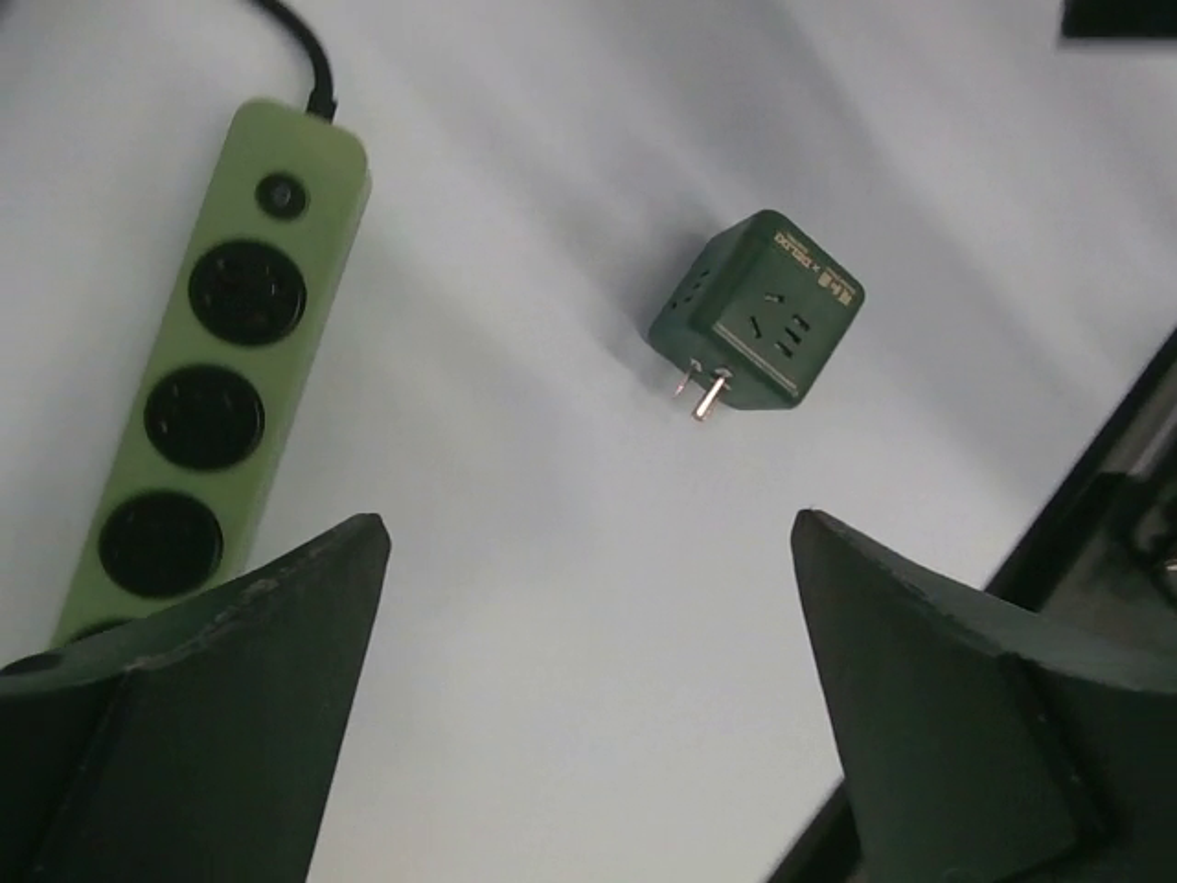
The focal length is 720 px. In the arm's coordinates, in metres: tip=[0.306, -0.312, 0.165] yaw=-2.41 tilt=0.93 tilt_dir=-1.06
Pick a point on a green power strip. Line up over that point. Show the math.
Green power strip: at (230, 359)
Going straight down, the gripper lands at: (489, 495)
Gap right in the image ~ -0.093 m
Gap up in the image ~ 0.051 m
Image right, in the arm's axes = (cos(yaw), sin(yaw)) = (cos(-2.41), sin(-2.41)) = (-0.744, -0.668)
Image up, in the arm's axes = (-sin(yaw), cos(yaw)) = (0.668, -0.744)
Move = gap right * image right + gap up * image up = -0.093 * (-0.744, -0.668) + 0.051 * (0.668, -0.744) = (0.103, 0.024) m
Target = tip + move = (0.306, -0.312) + (0.103, 0.024) = (0.409, -0.288) m
Distance to move = sqrt(0.103**2 + 0.024**2) = 0.106 m
Lined up before moving (within 0.02 m)? 0.106 >= 0.02, so no
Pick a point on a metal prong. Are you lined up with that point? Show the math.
Metal prong: at (708, 400)
Going straight down, the gripper lands at: (489, 495)
Gap right in the image ~ 0.088 m
Gap up in the image ~ 0.039 m
Image right, in the arm's axes = (cos(yaw), sin(yaw)) = (cos(-2.41), sin(-2.41)) = (-0.744, -0.668)
Image up, in the arm's axes = (-sin(yaw), cos(yaw)) = (0.668, -0.744)
Move = gap right * image right + gap up * image up = 0.088 * (-0.744, -0.668) + 0.039 * (0.668, -0.744) = (-0.039, -0.088) m
Target = tip + move = (0.306, -0.312) + (-0.039, -0.088) = (0.267, -0.400) m
Distance to move = sqrt((-0.039)**2 + (-0.088)**2) = 0.096 m
Lined up (within 0.02 m)? 0.096 >= 0.02, so no
